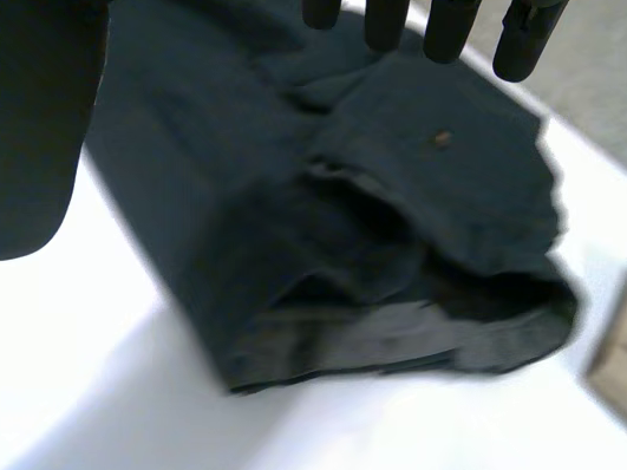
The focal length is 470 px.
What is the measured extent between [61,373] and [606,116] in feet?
2.326

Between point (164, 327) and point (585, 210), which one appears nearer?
point (164, 327)

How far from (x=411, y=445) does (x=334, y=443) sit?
50 millimetres

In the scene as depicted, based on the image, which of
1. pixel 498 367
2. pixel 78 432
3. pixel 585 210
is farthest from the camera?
pixel 585 210

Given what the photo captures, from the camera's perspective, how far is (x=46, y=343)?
23.5 cm

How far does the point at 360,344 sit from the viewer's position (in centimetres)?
29.4

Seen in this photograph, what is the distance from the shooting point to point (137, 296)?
26.5 cm

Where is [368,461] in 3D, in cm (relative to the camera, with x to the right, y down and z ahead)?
(3.1, 12.7, 26.8)

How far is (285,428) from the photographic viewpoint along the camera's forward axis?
25.9cm

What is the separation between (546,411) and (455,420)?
79 millimetres

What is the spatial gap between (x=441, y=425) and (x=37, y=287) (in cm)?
25.1

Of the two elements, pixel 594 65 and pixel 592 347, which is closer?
pixel 592 347

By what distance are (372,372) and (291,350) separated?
0.199 ft

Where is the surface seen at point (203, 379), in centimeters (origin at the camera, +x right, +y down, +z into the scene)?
(-6.0, 7.8, 25.4)

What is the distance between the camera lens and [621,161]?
656 mm

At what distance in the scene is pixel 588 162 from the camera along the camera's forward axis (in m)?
0.609

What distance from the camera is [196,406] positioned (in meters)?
0.244

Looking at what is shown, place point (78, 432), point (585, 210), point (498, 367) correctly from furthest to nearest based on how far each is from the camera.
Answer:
point (585, 210) > point (498, 367) > point (78, 432)

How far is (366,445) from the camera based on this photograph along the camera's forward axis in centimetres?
27.2

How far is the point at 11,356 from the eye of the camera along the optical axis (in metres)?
0.226

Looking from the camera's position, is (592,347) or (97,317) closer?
(97,317)

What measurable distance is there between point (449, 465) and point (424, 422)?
1.07 inches

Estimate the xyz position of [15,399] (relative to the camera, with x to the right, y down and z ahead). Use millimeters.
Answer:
(-142, 79, 219)
